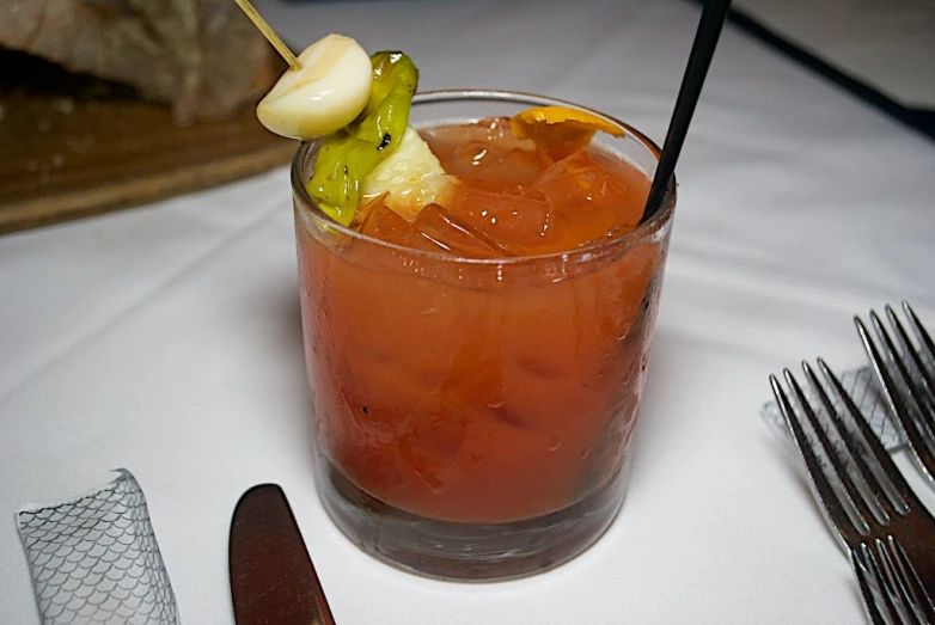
The Euclidean distance from the glass rim at (502, 261) to the orange slice at (560, 128) measures 6.6 centimetres.
The Euclidean distance from the pickled pepper at (365, 138) to the red-orange cocktail at (483, 347) measures 5.8 centimetres.
The Euclidean distance from point (63, 146) to point (354, 133) measures 22.0 centimetres.
The Euclidean distance from point (239, 247) to point (688, 485) measures 17.3 centimetres.
